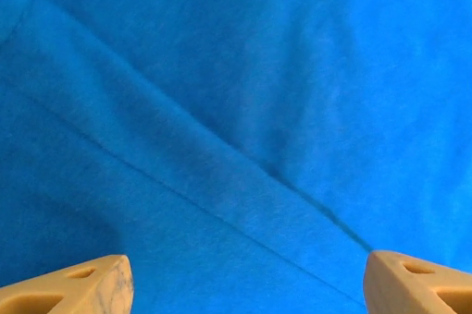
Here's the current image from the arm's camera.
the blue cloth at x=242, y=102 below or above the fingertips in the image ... above
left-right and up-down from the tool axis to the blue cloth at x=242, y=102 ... left 2 mm, then up 33 mm
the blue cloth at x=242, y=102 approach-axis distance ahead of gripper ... 34 mm
